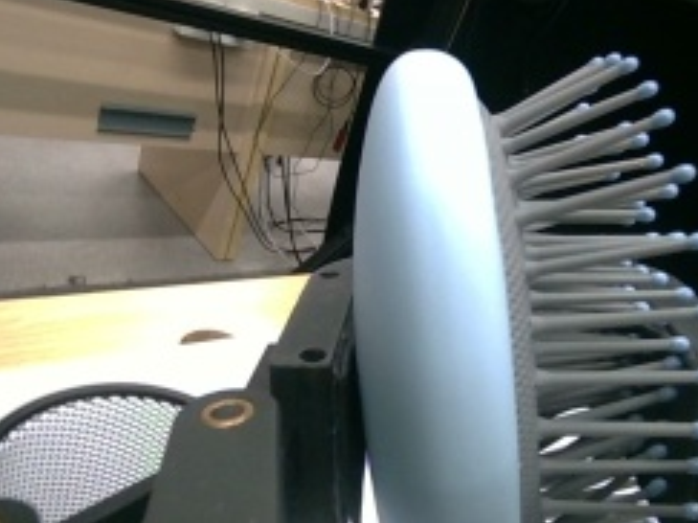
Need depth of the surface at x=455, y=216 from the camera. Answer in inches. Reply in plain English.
The distance between the lens and the surface at x=455, y=216 is 2.8 inches.
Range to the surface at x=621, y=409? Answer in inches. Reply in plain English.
Along the camera's viewing axis, the surface at x=621, y=409 is 3.2 inches out.
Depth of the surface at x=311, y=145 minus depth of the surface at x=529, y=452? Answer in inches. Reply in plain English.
From the viewpoint, the surface at x=311, y=145 is farther than the surface at x=529, y=452 by approximately 65.8 inches.
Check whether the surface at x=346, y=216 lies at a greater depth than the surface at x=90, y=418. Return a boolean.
True
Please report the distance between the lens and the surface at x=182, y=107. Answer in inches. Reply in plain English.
From where the picture was taken, the surface at x=182, y=107 is about 58.4 inches away.
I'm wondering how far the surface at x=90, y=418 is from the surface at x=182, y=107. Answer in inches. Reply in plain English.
As the crow flies, the surface at x=182, y=107 to the surface at x=90, y=418 is 53.1 inches.
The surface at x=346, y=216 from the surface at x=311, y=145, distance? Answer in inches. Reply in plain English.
The surface at x=346, y=216 and the surface at x=311, y=145 sit about 14.3 inches from each other.
